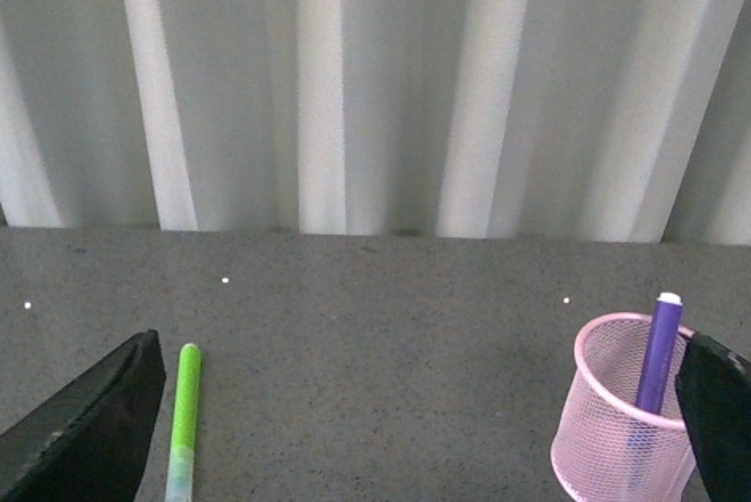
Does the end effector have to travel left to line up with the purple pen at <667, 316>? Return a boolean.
false

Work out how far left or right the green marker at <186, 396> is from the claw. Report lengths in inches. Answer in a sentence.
For the fingers to line up with the green marker at <186, 396>, the hand should shift 5.1 inches left.

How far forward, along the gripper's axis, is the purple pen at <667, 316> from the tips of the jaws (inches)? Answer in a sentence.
Looking down the gripper's axis, the fingertips are behind the purple pen at <667, 316> by 8.8 inches.

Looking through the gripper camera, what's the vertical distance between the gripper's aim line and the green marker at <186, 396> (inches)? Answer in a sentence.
In the eye-in-hand camera, the up/down gap between the gripper's aim and the green marker at <186, 396> is 10.1 inches down.

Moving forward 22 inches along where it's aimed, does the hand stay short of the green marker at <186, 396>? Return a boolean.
false

